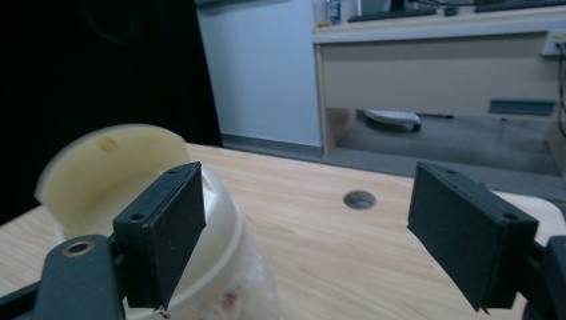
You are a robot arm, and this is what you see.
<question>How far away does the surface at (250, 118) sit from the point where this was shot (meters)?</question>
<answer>1.960 m.</answer>
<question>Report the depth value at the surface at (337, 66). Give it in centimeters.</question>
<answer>150.9 cm.</answer>
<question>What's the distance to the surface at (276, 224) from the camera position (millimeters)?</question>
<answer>423 mm.</answer>
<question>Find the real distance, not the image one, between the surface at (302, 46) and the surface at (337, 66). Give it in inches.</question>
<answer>8.5 in.</answer>
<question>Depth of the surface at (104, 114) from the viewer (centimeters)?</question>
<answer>150.6 cm.</answer>
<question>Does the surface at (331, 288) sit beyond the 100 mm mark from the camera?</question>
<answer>Yes.</answer>
